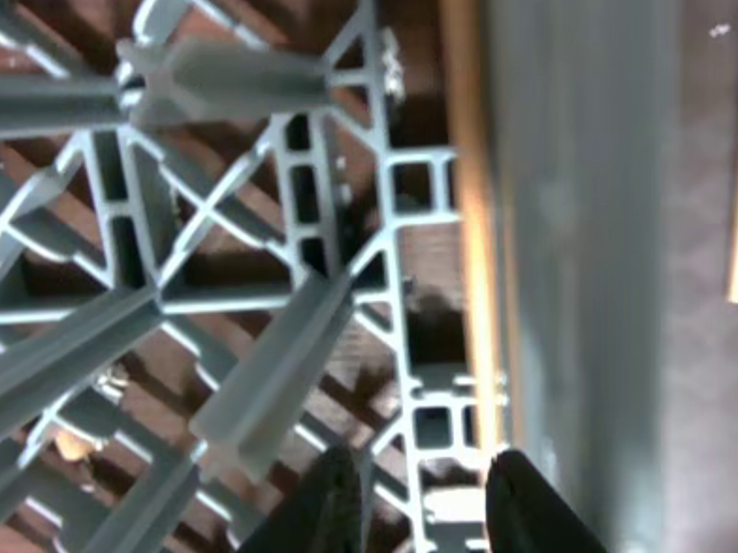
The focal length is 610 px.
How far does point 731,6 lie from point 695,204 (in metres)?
0.050

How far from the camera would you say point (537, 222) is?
15.6 centimetres

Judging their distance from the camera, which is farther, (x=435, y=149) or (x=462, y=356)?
(x=462, y=356)

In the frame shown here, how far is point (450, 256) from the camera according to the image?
163mm

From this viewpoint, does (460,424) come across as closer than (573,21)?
No

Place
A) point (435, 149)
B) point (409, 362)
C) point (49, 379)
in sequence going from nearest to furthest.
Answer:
point (49, 379) → point (435, 149) → point (409, 362)

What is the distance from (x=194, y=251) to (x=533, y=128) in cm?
9.6

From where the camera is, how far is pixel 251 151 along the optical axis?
153mm

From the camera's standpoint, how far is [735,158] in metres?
0.151

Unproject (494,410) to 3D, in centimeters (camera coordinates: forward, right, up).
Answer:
(16.7, 3.5, -3.7)

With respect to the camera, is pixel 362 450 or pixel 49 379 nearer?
pixel 49 379

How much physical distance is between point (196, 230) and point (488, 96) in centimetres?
8.1

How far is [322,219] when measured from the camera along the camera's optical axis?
15.7 cm

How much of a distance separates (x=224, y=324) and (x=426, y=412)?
6.2 cm

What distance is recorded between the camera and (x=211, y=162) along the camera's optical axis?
16.3cm

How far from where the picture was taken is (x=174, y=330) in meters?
0.170

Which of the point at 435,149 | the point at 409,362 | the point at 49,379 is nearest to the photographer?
the point at 49,379

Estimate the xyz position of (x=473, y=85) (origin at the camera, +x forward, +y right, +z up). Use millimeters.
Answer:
(144, 25, 46)

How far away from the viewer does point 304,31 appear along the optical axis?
15.7cm

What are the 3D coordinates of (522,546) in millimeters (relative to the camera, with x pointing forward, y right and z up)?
(67, 17, -30)

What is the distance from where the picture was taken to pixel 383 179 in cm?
15.1

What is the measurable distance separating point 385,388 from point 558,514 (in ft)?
0.364

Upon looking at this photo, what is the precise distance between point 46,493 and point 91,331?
3.25 inches
